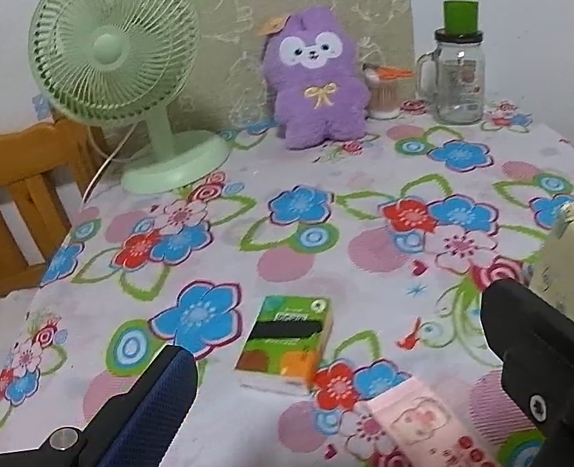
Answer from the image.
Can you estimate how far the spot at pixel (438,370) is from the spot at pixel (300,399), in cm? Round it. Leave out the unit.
10
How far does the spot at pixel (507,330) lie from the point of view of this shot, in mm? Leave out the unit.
84
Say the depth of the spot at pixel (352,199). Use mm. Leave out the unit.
464
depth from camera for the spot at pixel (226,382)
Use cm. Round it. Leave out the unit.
30
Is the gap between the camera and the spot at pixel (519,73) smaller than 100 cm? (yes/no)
Yes.
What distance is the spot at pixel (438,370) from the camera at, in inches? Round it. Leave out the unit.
11
